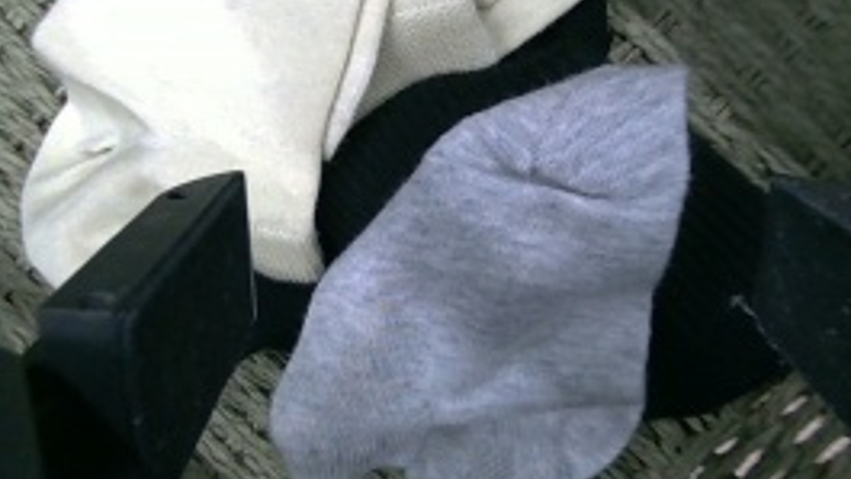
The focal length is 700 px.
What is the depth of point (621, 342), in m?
0.137
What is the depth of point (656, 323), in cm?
15.5
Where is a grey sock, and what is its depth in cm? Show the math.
Pixel: (464, 374)
Edges: (349, 249), (649, 308)
Span in pixels = √((649 − 349)² + (308 − 249)²) = 306 px
Physical span ≈ 5.9 cm
Distance from the camera = focal length × physical span ÷ span in pixels = 700 × 5.9 ÷ 306 = 13.5 cm
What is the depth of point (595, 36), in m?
0.158
